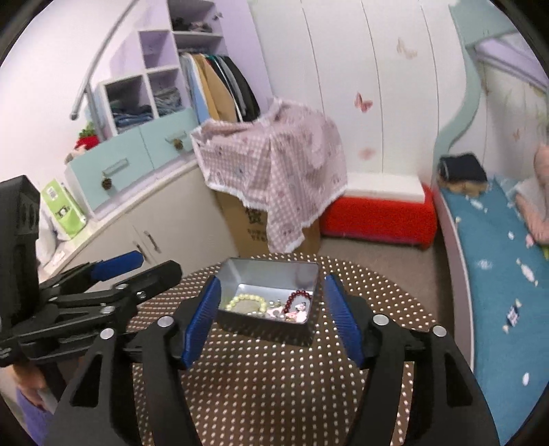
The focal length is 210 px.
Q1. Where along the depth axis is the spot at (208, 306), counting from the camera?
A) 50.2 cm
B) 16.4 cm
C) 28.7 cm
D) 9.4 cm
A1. D)

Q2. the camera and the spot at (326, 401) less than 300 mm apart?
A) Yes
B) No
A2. A)

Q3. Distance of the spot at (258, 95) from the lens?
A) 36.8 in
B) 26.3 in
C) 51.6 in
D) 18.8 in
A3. C)

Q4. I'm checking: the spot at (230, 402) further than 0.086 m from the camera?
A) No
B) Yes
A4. B)

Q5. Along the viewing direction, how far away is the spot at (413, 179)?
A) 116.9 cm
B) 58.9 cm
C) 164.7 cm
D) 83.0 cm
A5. A)

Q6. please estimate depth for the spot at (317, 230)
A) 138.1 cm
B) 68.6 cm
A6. A)

